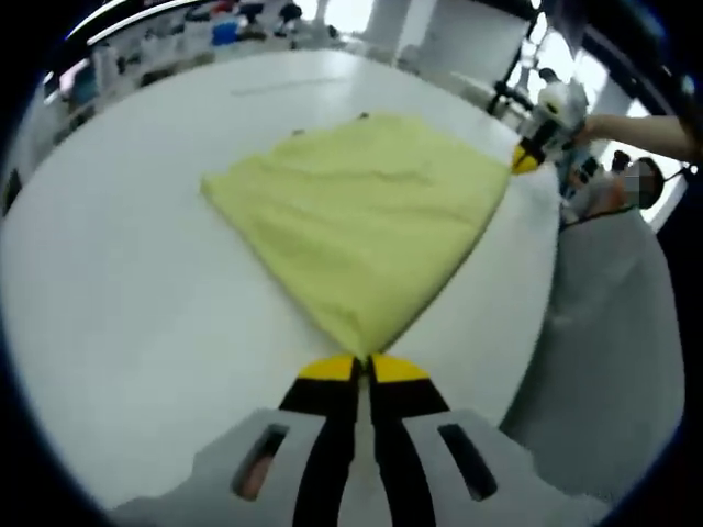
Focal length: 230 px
The distance from the camera to the surface at (335, 160) is 0.219 meters.
Out of the surface at (199, 191) and the surface at (521, 220), the one further from the camera is the surface at (521, 220).
Measured point to point, the surface at (216, 329) and the surface at (335, 160) are 0.184 meters apart.
Depth-wise, the surface at (509, 137) exceeds the surface at (216, 329) by 0.397 meters.
The z-distance from the camera to the surface at (462, 73) is 3.057 meters.
The surface at (483, 258) is at a depth of 0.199 meters.
